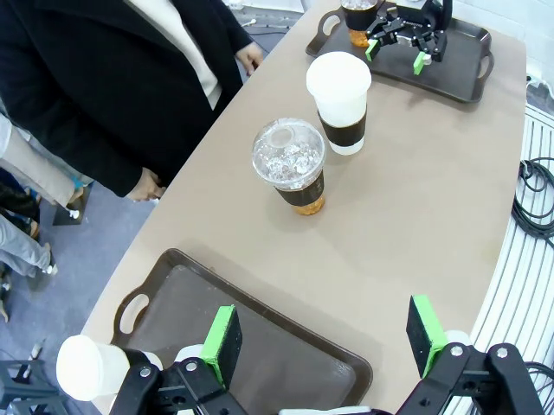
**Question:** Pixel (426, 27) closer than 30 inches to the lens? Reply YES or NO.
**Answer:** YES.

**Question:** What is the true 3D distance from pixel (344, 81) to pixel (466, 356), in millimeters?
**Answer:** 377

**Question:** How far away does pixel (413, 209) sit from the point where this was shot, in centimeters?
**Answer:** 46.3

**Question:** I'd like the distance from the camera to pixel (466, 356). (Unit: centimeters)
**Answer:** 7.8

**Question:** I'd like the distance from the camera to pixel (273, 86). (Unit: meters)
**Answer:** 0.638

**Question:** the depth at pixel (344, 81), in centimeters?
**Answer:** 38.4

